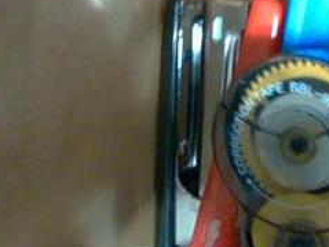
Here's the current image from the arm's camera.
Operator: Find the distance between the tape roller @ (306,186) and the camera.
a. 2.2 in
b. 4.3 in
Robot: b. 4.3 in
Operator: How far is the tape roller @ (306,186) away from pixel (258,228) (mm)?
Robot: 19 mm
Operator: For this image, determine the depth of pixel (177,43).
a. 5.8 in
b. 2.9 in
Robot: a. 5.8 in
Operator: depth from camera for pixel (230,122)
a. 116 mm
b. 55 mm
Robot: a. 116 mm
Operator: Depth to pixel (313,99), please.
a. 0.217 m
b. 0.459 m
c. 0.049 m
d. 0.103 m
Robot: d. 0.103 m
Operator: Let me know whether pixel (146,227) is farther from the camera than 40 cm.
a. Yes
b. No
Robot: b. No
